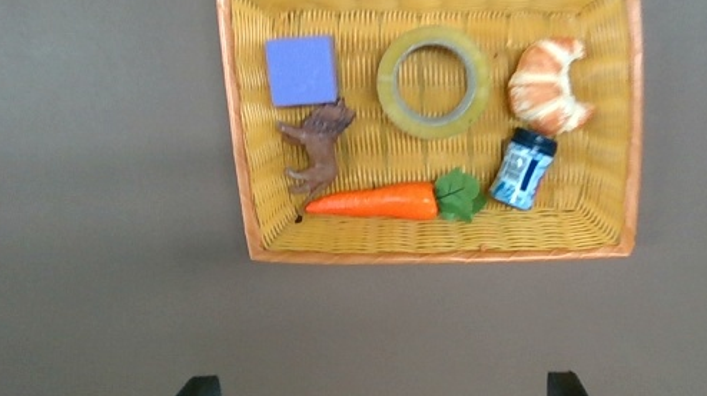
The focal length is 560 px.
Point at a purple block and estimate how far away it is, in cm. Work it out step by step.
Position in the image: (299, 63)
Edges: (298, 37), (304, 105)
Apparent span = √((304 − 298)² + (105 − 37)²) = 68 px
True span ≈ 6.3 cm
Depth = focal length × true span ÷ apparent span = 560 × 6.3 ÷ 68 = 51.9 cm
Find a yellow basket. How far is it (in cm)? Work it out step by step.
Position in the image: (507, 6)
Edges: (231, 116), (641, 110)
Apparent span = √((641 − 231)² + (116 − 110)²) = 410 px
True span ≈ 39.2 cm
Depth = focal length × true span ÷ apparent span = 560 × 39.2 ÷ 410 = 53.5 cm
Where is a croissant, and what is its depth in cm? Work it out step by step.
Position in the image: (541, 99)
Edges: (542, 41), (555, 133)
Apparent span = √((555 − 542)² + (133 − 41)²) = 93 px
True span ≈ 9.2 cm
Depth = focal length × true span ÷ apparent span = 560 × 9.2 ÷ 93 = 55.4 cm
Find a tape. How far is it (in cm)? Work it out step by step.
Position in the image: (427, 36)
Edges: (377, 82), (490, 82)
Apparent span = 490 − 377 = 113 px
True span ≈ 11.4 cm
Depth = focal length × true span ÷ apparent span = 560 × 11.4 ÷ 113 = 56.5 cm
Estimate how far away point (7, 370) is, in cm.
64.7
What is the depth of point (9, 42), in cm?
57.6
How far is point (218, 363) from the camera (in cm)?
64.9
